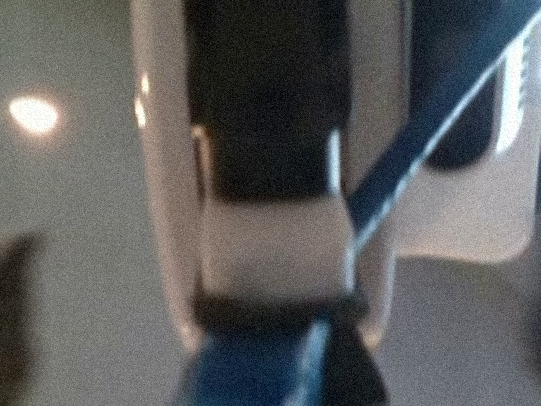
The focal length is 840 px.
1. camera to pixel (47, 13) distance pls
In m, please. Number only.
1.96
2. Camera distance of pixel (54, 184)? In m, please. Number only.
1.84
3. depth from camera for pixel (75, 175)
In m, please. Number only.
1.86
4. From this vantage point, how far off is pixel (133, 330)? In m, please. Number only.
1.60
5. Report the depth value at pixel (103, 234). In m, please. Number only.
1.82
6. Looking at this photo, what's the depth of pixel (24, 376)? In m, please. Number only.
0.11
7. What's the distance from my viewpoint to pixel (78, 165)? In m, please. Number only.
1.87
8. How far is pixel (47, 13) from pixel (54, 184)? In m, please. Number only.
0.41
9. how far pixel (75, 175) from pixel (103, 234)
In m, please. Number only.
0.15
